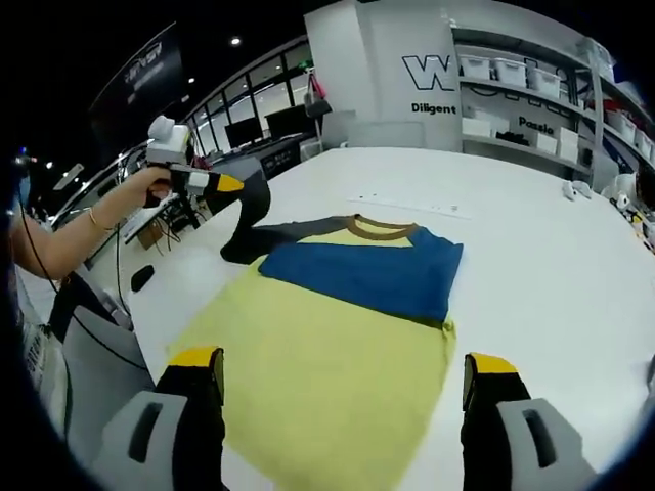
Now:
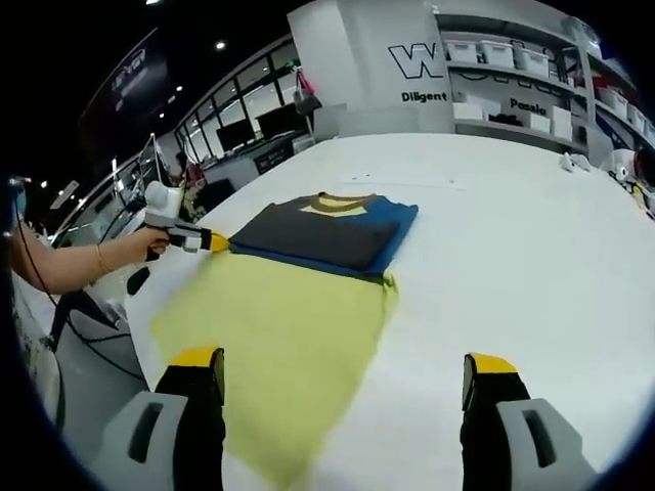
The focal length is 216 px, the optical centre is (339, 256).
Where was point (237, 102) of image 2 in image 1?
[248, 99]
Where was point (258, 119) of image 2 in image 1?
[267, 117]
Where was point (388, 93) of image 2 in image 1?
[398, 103]
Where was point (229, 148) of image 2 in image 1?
[236, 145]
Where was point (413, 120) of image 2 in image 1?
[421, 132]
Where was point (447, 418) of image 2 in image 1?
[432, 431]
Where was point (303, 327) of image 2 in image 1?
[311, 346]
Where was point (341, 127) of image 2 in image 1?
[349, 134]
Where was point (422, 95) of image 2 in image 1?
[431, 107]
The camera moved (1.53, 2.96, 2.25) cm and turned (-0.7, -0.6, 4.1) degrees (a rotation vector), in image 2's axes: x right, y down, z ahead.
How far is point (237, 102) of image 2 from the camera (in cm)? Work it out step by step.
Same point in image 1: (248, 99)
Lens distortion: too large to triangulate
Estimated depth ~ 322.5 cm
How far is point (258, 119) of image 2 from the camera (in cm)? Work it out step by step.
Same point in image 1: (267, 117)
Lens distortion: too large to triangulate
Estimated depth ~ 311.9 cm
